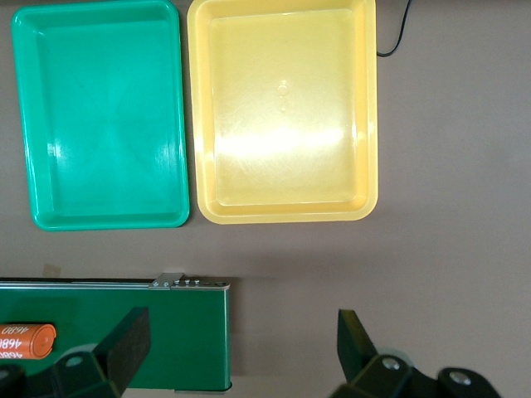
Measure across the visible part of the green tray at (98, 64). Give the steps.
Actual size ~ 24.9 cm
Edges: (22, 120), (182, 111)
Size in pixels = sqrt((182 - 22)**2 + (120 - 111)**2) = 160 px
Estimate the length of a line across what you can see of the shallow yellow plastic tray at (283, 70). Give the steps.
Actual size ~ 26.2 cm
Edges: (193, 112), (376, 107)
Size in pixels = sqrt((376 - 193)**2 + (112 - 107)**2) = 183 px
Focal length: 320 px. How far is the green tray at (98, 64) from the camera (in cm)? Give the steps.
Distance from the camera = focal length * actual size / size in pixels = 320 * 24.9 / 160 = 49.8 cm
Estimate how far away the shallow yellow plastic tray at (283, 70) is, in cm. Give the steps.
Distance from the camera = focal length * actual size / size in pixels = 320 * 26.2 / 183 = 45.8 cm
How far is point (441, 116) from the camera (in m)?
0.47
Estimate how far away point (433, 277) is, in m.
0.49
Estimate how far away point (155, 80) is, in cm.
49.1
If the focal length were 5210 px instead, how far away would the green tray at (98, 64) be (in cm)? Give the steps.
Distance from the camera = focal length * actual size / size in pixels = 5210 * 24.9 / 160 = 810.8 cm
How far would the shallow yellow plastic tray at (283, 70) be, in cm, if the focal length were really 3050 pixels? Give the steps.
Distance from the camera = focal length * actual size / size in pixels = 3050 * 26.2 / 183 = 436.7 cm
